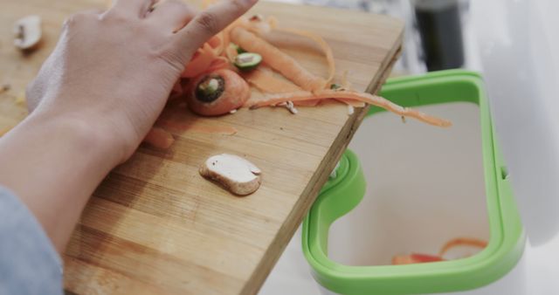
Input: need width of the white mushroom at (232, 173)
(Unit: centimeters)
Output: 2.1 cm
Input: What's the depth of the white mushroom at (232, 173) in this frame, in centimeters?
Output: 60.5 cm
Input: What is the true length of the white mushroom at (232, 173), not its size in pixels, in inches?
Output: 1.5 in
